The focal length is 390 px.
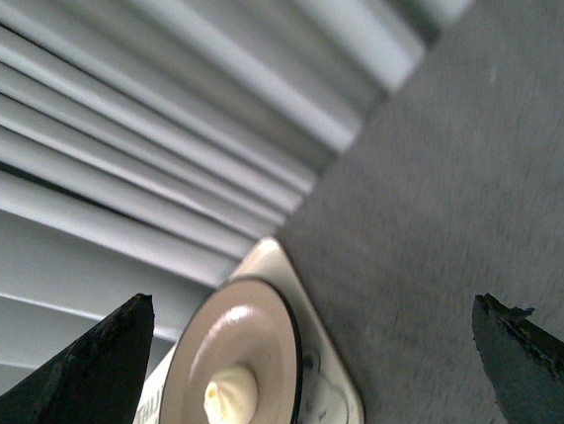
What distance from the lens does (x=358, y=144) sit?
1.578ft

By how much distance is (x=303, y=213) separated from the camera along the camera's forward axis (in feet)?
1.62

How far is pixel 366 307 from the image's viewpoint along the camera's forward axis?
35.9 cm

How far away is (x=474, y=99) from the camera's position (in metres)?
0.38

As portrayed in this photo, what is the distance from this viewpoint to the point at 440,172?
0.37 meters

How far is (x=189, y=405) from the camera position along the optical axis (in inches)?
16.97

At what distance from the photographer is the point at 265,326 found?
0.40 metres

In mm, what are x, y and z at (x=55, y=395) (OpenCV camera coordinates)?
(-38, 31, 64)

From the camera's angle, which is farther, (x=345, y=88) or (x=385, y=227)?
(x=345, y=88)

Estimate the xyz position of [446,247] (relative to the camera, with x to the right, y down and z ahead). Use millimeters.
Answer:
(137, 30, 330)

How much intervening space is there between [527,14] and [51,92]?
0.44 metres

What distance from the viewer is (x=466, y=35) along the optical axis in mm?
431

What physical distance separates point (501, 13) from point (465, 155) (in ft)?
0.55

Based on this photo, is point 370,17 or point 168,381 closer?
point 370,17

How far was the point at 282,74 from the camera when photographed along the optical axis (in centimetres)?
39.7

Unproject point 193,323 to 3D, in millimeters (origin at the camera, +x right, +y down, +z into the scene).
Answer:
(-107, 135, 469)

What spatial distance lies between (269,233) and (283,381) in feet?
0.70

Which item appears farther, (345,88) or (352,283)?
(345,88)

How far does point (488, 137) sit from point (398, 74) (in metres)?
0.14

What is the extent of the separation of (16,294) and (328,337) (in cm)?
34.9

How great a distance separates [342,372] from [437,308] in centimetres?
9.7

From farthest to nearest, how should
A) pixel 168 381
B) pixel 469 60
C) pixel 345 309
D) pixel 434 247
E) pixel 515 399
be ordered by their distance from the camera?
pixel 168 381
pixel 469 60
pixel 345 309
pixel 434 247
pixel 515 399

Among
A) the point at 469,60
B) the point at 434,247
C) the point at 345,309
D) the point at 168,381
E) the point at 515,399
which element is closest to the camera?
the point at 515,399
